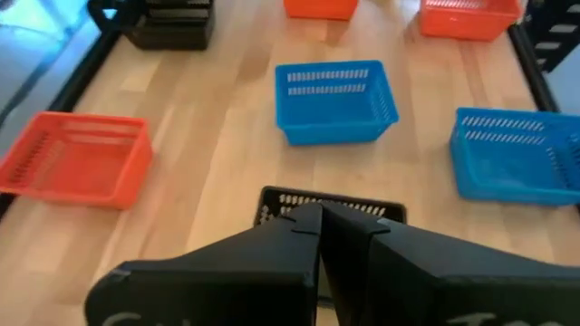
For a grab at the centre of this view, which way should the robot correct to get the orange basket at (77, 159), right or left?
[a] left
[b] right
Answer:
[a]
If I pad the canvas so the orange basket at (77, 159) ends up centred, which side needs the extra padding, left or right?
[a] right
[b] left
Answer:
[b]
